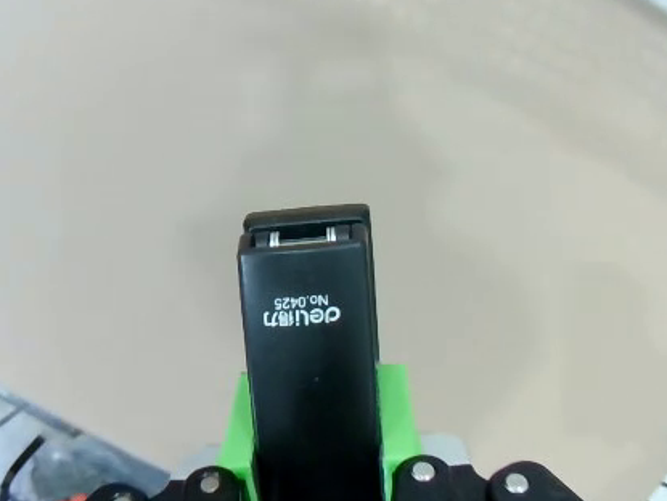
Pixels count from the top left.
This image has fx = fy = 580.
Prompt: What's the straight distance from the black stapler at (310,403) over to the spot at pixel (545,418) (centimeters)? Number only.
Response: 31.4

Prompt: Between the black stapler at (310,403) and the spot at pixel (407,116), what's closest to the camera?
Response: black stapler at (310,403)

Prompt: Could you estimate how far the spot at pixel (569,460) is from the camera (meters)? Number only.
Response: 0.389

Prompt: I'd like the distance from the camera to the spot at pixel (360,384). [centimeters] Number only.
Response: 12.1

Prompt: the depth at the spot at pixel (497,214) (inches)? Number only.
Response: 13.4

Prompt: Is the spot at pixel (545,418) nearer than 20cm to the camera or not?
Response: No

